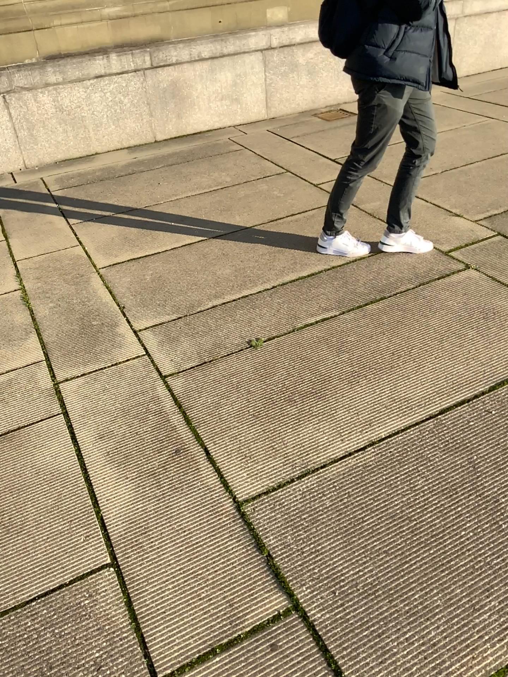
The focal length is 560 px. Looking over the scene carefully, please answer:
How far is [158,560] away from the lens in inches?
63.3

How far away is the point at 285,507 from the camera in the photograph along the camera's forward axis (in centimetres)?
173

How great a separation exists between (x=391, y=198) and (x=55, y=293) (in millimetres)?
1862

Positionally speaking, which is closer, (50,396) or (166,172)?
(50,396)

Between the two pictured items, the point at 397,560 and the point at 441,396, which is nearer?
the point at 397,560

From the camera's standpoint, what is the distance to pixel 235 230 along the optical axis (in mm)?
3500

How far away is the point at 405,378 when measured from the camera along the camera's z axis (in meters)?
2.20

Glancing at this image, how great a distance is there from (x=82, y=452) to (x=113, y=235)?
191 cm

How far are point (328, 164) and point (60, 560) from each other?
356 cm

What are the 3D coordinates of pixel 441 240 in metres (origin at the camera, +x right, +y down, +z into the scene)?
(1.07, -0.51, 3.16)

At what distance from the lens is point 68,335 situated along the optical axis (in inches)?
103

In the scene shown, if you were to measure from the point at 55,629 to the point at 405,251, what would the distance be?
2.42 m

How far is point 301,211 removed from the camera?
3615 millimetres

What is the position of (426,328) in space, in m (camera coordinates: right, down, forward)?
(0.77, -0.01, 2.48)

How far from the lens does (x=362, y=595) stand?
58.2 inches

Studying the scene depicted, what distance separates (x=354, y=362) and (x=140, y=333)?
1.00 m

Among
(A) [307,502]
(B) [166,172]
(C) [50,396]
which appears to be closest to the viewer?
(A) [307,502]

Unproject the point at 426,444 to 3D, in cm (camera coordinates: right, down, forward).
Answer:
(59, 39, 191)

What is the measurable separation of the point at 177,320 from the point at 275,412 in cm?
82

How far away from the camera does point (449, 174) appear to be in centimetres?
384

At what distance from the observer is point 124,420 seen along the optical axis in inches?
83.3

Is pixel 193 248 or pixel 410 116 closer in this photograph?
pixel 410 116

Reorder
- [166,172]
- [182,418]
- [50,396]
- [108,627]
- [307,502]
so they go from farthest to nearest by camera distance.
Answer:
[166,172]
[50,396]
[182,418]
[307,502]
[108,627]
